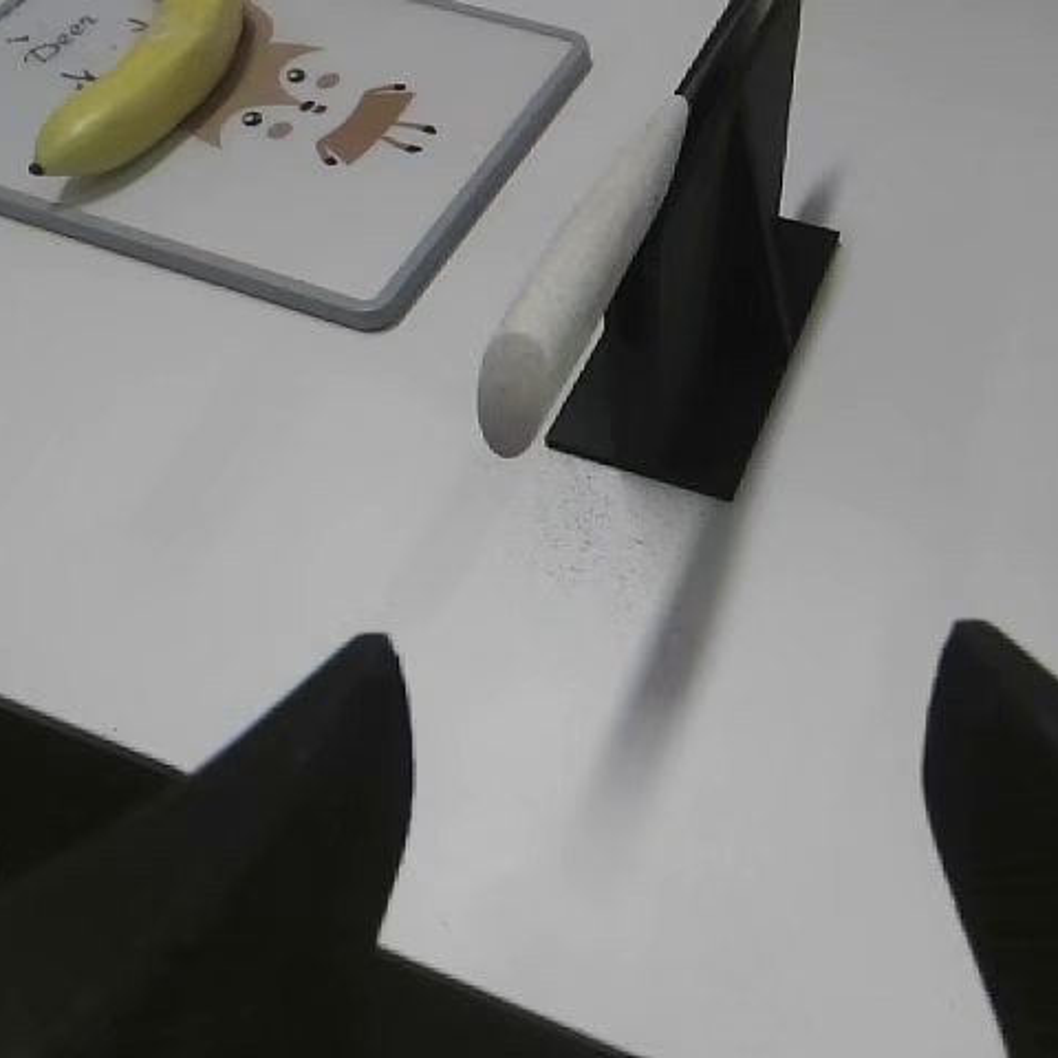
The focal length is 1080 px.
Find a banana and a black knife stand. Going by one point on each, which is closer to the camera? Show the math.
Banana: at (131, 109), depth ≈ 49.2 cm
Black knife stand: at (668, 402), depth ≈ 39.3 cm
Depths: 39.3 < 49.2
Closer: black knife stand
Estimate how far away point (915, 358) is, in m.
0.449
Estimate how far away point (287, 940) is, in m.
0.086
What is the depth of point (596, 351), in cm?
44.4
